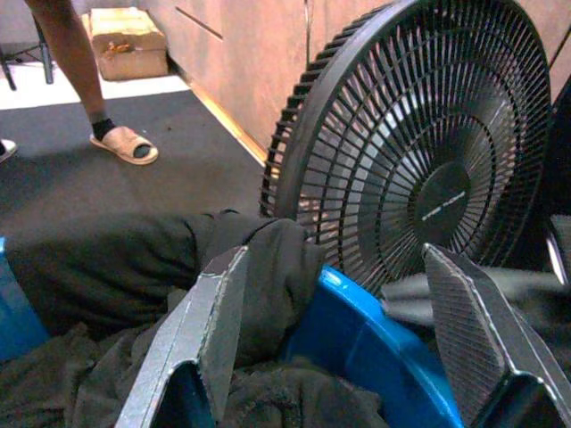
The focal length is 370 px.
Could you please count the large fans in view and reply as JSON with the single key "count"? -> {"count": 1}
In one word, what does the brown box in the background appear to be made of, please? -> Cardboard
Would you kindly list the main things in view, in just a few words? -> Fan, dark cloth, blue container, box, person's leg, sandals, gripper
Quick one: the black garment at x=106, y=268 nearer the lens than point x=298, y=86? -> Yes
